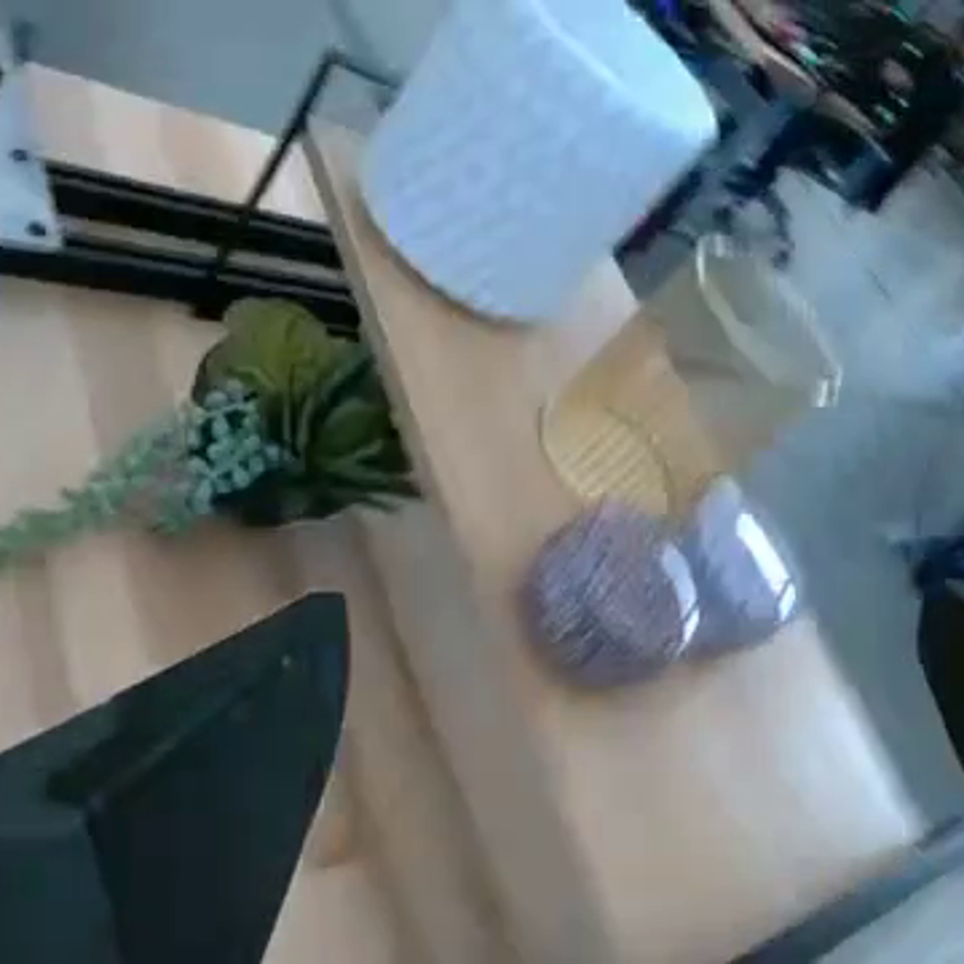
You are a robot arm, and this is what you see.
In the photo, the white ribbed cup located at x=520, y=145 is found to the left of the gripper.
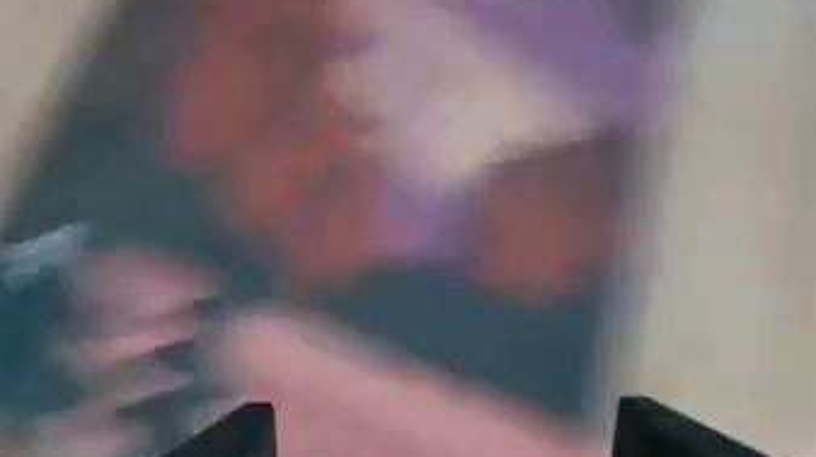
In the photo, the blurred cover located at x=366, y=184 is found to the left of the gripper.
